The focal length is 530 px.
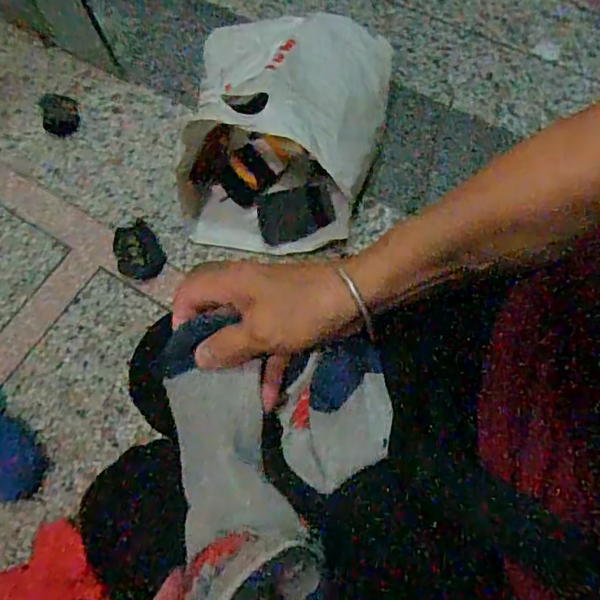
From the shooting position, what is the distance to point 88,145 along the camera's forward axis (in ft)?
3.405

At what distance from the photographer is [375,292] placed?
1.114 ft

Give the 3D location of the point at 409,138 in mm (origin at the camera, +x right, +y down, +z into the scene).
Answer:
(199, -297, 938)

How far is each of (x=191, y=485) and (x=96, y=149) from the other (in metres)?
0.862

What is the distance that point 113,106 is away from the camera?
106.6 cm

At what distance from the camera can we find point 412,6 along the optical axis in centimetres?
109.3

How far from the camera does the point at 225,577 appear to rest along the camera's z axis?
1.017ft

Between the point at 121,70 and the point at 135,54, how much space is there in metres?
0.046

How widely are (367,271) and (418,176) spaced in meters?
0.670

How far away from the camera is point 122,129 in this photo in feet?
3.423

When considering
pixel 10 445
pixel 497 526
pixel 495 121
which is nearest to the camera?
pixel 497 526

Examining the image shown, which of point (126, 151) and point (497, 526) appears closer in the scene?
point (497, 526)

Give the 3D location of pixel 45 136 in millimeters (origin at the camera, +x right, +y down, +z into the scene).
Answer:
(-507, -328, 1036)

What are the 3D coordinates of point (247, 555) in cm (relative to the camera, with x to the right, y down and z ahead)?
(-2.9, 14.3, 31.7)

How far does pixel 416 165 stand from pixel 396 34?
335 millimetres

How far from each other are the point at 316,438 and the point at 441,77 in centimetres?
87.2

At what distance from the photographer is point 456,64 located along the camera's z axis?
1.035 meters

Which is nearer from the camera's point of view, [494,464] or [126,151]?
[494,464]

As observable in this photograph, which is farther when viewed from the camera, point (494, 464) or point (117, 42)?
point (117, 42)

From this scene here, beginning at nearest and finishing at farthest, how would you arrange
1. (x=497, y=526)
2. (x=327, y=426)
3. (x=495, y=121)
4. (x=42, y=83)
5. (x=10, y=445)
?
(x=497, y=526), (x=327, y=426), (x=10, y=445), (x=495, y=121), (x=42, y=83)

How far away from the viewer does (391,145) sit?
92.4cm

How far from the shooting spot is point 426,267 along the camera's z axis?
34.1cm

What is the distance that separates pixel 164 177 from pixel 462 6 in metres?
0.722
